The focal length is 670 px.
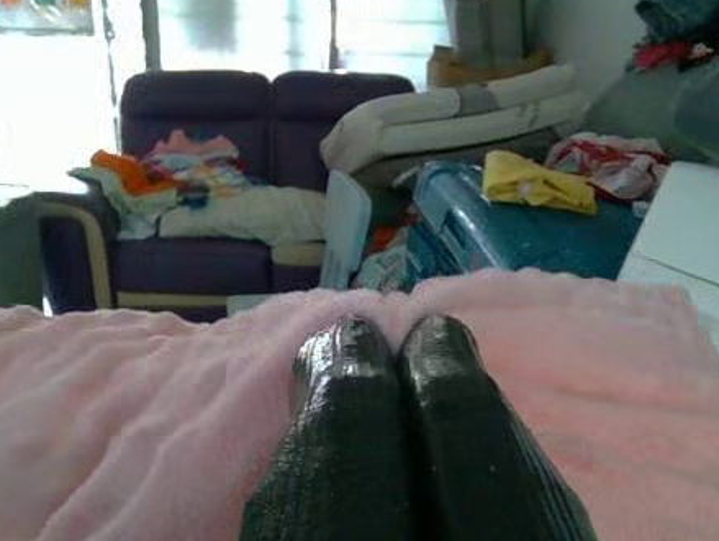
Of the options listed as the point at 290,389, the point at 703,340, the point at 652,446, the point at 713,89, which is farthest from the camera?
the point at 713,89

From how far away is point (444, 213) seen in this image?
1.10 m

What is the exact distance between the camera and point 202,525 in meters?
0.09

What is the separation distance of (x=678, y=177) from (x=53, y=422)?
28.38 inches

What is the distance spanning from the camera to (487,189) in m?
1.01

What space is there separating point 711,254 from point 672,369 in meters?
0.59

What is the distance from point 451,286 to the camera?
0.475 feet

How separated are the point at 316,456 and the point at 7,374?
16.1 cm

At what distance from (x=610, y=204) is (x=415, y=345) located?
1.06 m

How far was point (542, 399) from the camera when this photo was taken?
12.8cm

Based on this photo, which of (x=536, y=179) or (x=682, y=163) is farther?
(x=536, y=179)

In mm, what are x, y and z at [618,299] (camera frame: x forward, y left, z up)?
(157, -60, -7)

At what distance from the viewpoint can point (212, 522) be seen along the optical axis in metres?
0.09

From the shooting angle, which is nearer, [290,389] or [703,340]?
[290,389]

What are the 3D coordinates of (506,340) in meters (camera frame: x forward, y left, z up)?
(0.135, -0.030, -0.014)

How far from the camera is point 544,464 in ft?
0.22

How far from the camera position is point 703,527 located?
0.11 metres

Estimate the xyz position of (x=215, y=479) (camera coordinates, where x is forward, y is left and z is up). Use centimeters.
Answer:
(9.2, 2.1, -3.0)

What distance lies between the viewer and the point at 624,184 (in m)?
1.16

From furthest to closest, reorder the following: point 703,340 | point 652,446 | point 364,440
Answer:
point 703,340, point 652,446, point 364,440

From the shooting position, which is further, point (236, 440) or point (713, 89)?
point (713, 89)

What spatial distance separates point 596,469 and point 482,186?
1030 mm
